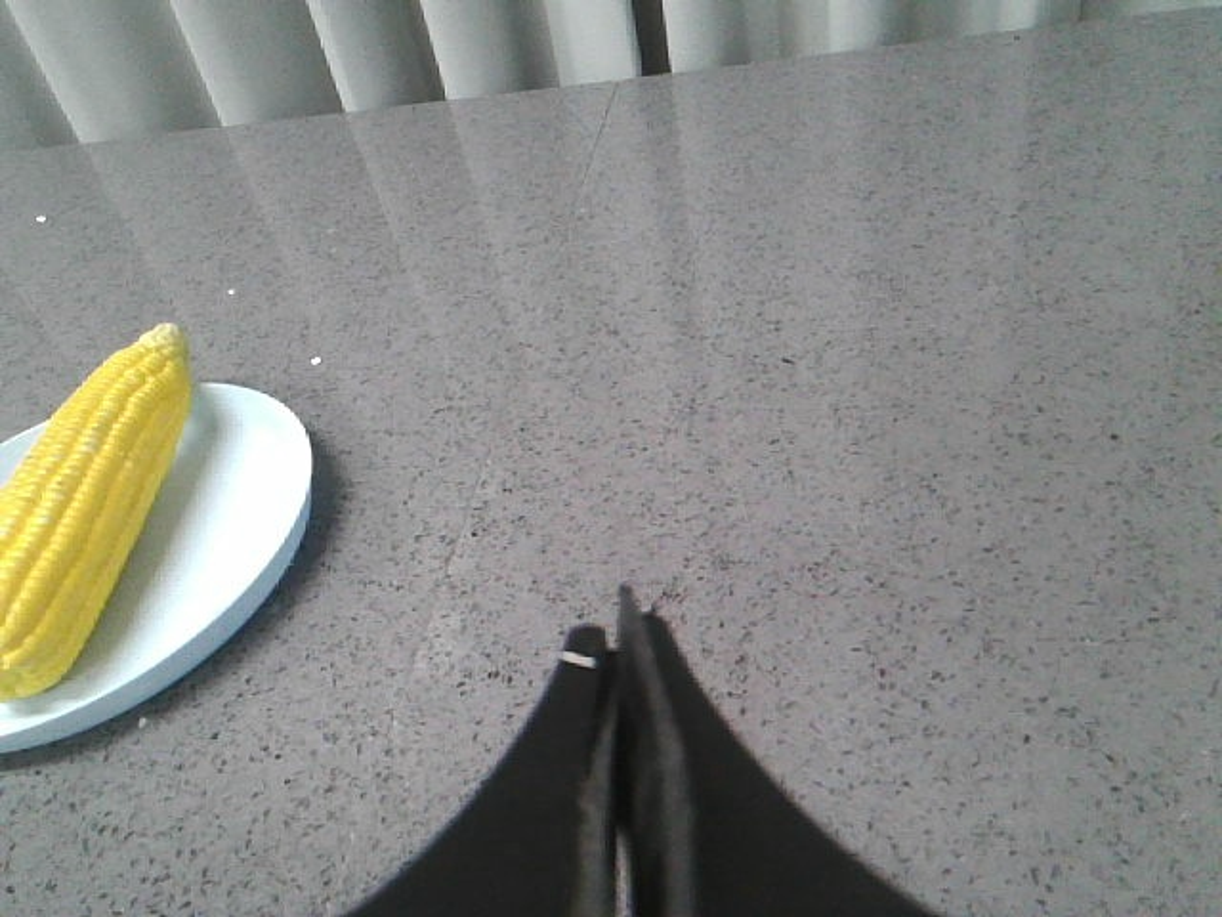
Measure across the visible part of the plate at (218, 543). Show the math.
Actual span ≈ 14.6 cm
Edges: (86, 728), (284, 408)
Span in the image = √((284 - 86)² + (728 - 408)²) = 376 px
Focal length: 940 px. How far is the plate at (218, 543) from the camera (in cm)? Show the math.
Depth = focal length × actual span / span in the image = 940 × 14.6 / 376 = 36.5 cm
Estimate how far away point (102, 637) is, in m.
0.343
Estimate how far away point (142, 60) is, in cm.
76.8
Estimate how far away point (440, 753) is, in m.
0.285
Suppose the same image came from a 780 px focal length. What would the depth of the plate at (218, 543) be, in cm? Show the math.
Depth = focal length × actual span / span in the image = 780 × 14.6 / 376 = 30.3 cm
